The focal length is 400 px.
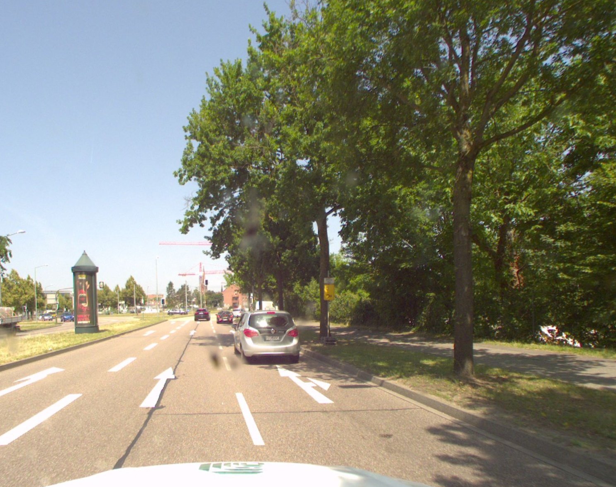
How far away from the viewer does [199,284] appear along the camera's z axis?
2368 inches

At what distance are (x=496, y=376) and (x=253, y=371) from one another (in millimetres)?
5221

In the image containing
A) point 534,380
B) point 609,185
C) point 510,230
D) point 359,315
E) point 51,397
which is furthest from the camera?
point 359,315

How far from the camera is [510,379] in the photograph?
8344 mm

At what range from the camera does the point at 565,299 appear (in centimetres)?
1419

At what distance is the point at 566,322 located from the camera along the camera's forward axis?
13974 mm

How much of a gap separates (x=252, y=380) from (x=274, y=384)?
0.73 metres

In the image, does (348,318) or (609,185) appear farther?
(348,318)

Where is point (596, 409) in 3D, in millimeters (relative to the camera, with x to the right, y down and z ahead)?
(3819, 2261, 6100)

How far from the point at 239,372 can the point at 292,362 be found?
2425 millimetres

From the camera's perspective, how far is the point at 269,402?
6.47 metres

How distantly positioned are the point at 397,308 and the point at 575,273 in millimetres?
8922

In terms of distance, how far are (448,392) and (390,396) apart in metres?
0.93

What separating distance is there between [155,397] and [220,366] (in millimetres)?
4188

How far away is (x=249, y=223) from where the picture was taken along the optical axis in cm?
2146

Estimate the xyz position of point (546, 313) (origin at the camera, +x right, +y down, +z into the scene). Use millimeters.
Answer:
(7596, 2390, 14888)

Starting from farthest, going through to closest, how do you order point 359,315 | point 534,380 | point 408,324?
point 359,315 > point 408,324 > point 534,380

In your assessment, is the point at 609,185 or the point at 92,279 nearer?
the point at 609,185

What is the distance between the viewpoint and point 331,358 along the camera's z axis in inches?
461

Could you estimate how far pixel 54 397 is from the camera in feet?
20.1

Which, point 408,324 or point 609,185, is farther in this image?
point 408,324

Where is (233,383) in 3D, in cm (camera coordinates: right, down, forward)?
(-156, 287, 799)

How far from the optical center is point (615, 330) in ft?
42.9
